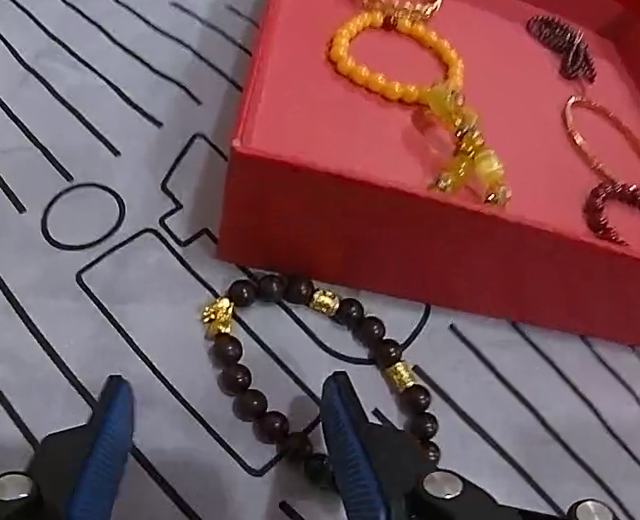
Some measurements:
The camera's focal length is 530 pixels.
Input: Distance from pixel (267, 231) to pixel (382, 402)?
A. 58 mm
B. 83 mm
Output: A.
Input: Estimate the distance between the camera and pixel (382, 402).
A. 252 mm
B. 144 mm
Output: B.
Input: Depth to pixel (267, 231), please.
A. 134 mm
B. 93 mm
Output: A.
